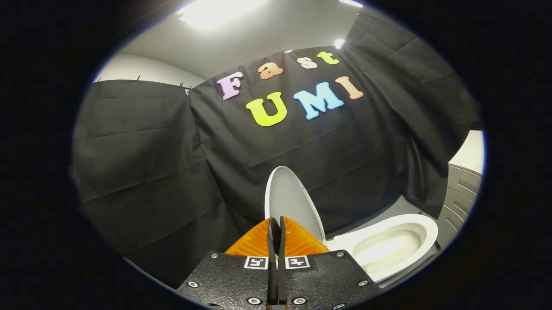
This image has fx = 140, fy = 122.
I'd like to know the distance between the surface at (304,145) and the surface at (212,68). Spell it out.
two hundred sixty-one centimetres

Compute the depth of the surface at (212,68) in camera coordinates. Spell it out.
one hundred ninety-four centimetres

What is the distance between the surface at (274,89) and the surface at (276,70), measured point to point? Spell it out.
twenty-nine centimetres

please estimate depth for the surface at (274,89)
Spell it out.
one hundred ten centimetres

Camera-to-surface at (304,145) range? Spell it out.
one hundred five centimetres

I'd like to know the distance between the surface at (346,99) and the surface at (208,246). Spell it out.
one hundred sixty-two centimetres

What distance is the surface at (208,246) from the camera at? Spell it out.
sixty-one centimetres

